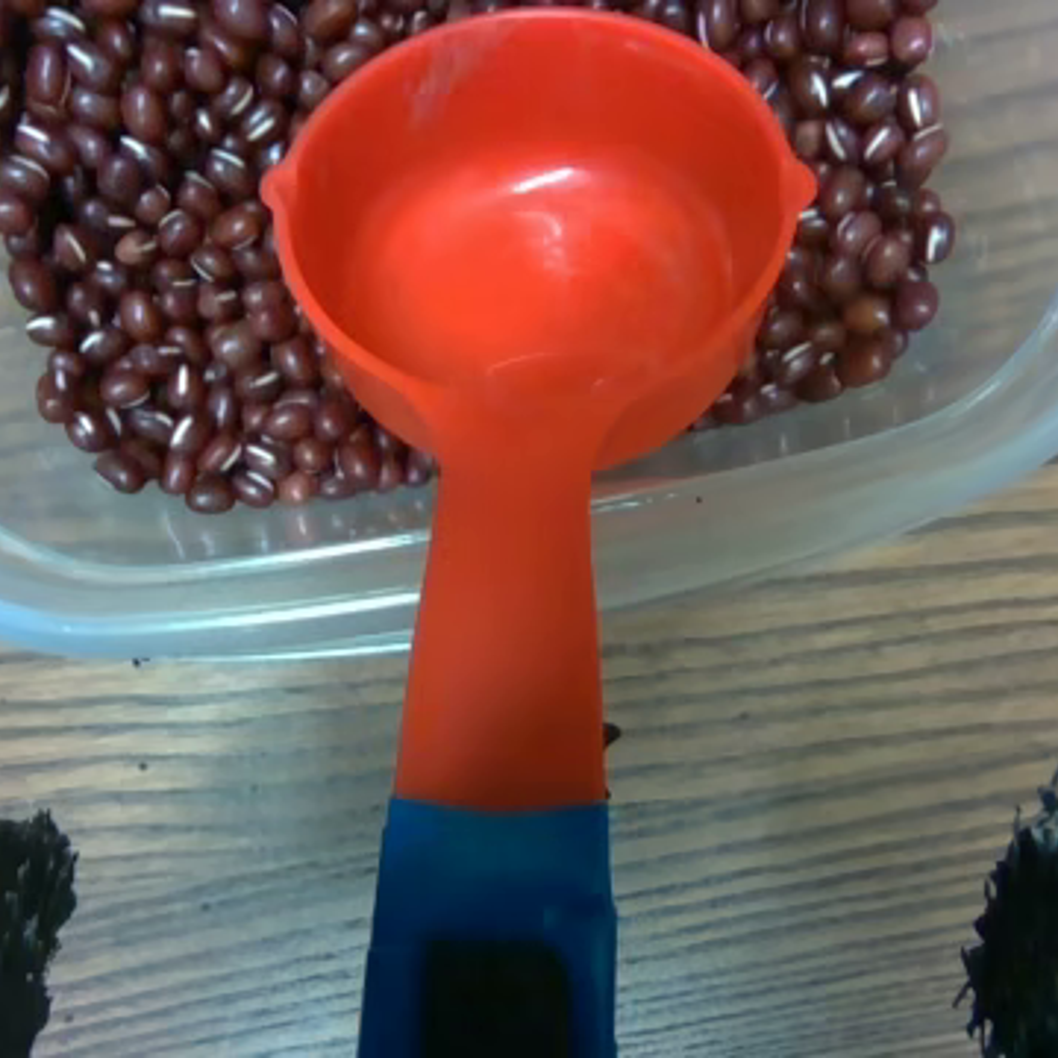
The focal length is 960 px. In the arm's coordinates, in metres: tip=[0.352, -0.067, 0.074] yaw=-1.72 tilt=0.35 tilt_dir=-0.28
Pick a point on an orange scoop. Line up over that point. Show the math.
Orange scoop: pixel (539, 189)
Where the gripper would land: (534, 874)
Error right in the picture ≈ 0.002 m
Error up in the picture ≈ 0.077 m
Picture right, in the arm's axes = (cos(yaw), sin(yaw)) = (cos(-1.72), sin(-1.72)) = (-0.149, -0.989)
Picture up, in the arm's axes = (-sin(yaw), cos(yaw)) = (0.989, -0.149)
Move = error right × picture right + error up × picture up = 0.002 × (-0.149, -0.989) + 0.077 × (0.989, -0.149) = (0.076, -0.013) m
New position = tip + move = (0.352, -0.067) + (0.076, -0.013) = (0.428, -0.080) m
Length of the move = √(0.076² + (-0.013)²) = 0.077 m
Lined up before the move (within 0.02 m)? 0.077 ≥ 0.02, so no
